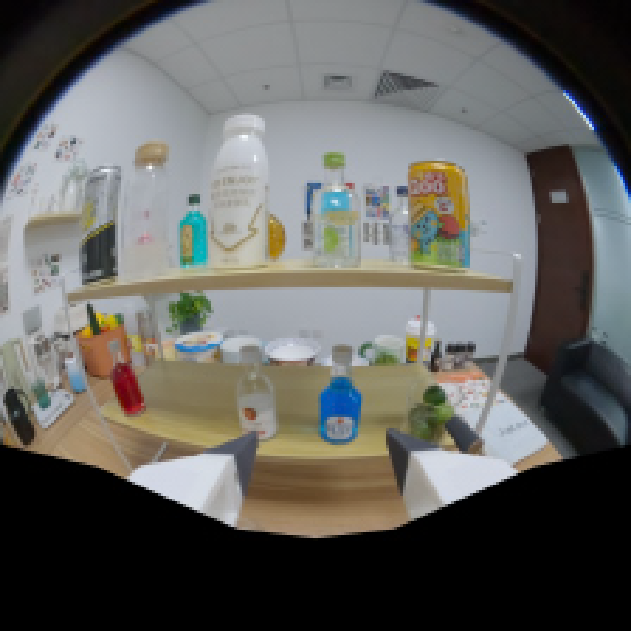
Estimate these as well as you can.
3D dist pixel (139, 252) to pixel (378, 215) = 1.964 m.
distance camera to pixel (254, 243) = 0.187 m.
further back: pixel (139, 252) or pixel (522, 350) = Pixel (522, 350).
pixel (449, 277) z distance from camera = 0.158 m.
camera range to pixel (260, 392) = 0.214 m.
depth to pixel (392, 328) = 2.101 m.
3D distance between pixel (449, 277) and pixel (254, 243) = 0.151 m.
